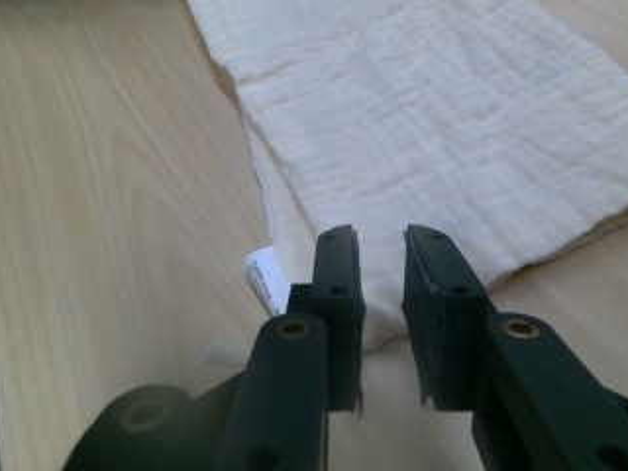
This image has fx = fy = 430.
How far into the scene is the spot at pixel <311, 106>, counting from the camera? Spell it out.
nineteen centimetres
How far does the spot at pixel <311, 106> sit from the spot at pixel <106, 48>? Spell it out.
fifteen centimetres
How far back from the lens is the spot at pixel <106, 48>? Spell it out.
twenty-six centimetres
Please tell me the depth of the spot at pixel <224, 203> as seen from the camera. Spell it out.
seventeen centimetres
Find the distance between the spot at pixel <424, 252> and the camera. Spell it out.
nine centimetres
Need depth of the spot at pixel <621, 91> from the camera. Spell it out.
sixteen centimetres
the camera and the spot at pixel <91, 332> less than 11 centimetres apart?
no
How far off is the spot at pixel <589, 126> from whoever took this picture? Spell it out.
fifteen centimetres
